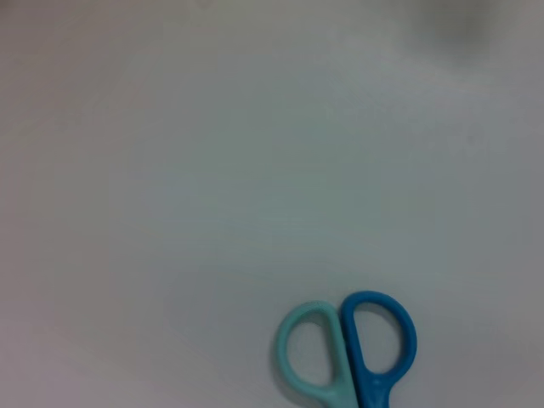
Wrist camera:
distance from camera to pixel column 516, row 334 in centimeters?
Approximately 20.1 cm.
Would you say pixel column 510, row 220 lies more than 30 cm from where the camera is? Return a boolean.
False
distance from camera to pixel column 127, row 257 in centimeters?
Approximately 20.4 cm.
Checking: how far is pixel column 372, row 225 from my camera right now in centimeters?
Approximately 20.8 cm.
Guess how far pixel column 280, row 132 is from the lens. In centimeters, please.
Approximately 21.5 cm.
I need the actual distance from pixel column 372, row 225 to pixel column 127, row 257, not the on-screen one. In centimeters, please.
Approximately 9.8 cm.
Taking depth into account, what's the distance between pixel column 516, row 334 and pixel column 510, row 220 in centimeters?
Approximately 4.4 cm.
